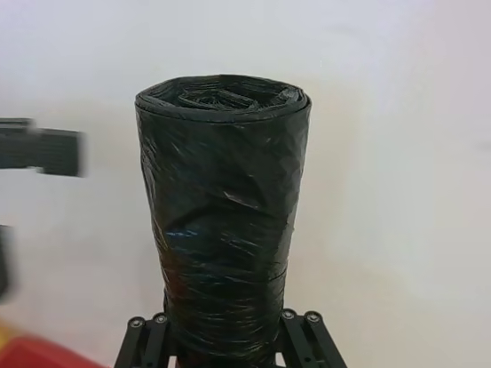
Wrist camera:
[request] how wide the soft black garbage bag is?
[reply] 4.2 centimeters
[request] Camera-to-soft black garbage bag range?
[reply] 7.9 centimeters
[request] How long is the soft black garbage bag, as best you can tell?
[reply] 9.5 centimeters
